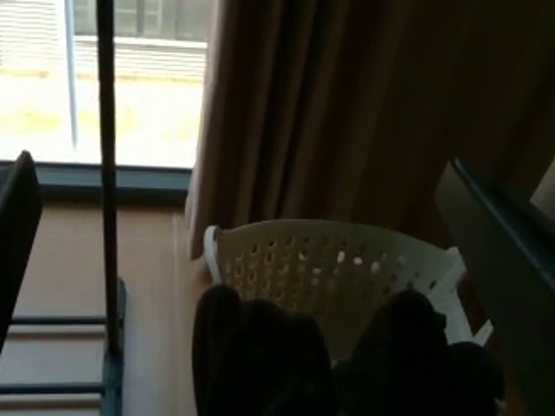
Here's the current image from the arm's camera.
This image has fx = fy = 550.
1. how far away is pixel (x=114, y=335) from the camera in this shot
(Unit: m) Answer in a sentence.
Pixel (x=114, y=335) appears at a camera distance of 1.059 metres.
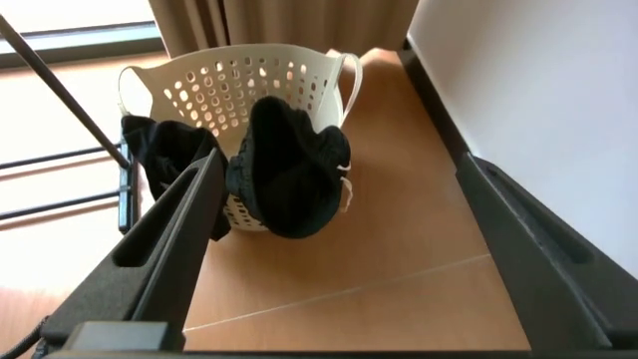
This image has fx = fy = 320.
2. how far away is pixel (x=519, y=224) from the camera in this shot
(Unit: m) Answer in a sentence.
Pixel (x=519, y=224) appears at a camera distance of 0.127 metres.
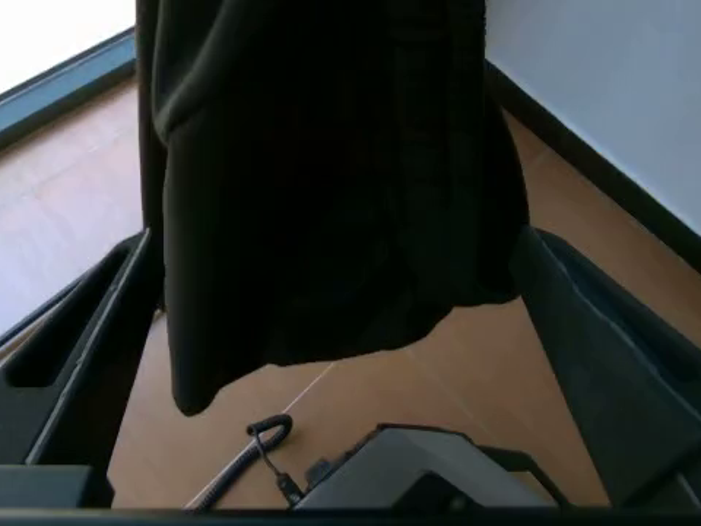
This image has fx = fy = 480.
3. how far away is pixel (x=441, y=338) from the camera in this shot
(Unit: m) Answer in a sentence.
Pixel (x=441, y=338) appears at a camera distance of 1.256 metres.
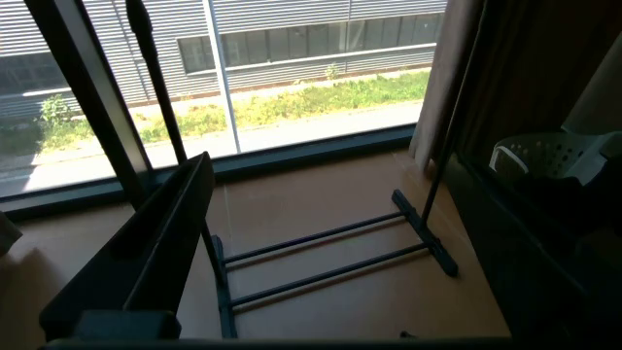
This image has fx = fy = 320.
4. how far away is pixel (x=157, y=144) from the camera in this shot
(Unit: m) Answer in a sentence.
Pixel (x=157, y=144) appears at a camera distance of 1.411 metres.
